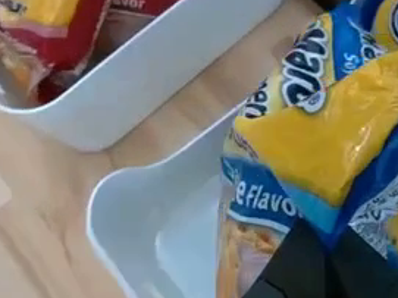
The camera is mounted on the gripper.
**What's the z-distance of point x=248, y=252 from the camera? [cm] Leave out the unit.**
11.1

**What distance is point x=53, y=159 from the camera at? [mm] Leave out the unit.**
293

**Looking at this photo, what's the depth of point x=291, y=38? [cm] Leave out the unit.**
30.7

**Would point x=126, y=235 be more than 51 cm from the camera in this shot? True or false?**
false

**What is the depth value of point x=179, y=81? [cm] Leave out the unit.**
29.3

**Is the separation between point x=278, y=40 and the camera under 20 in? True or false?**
true

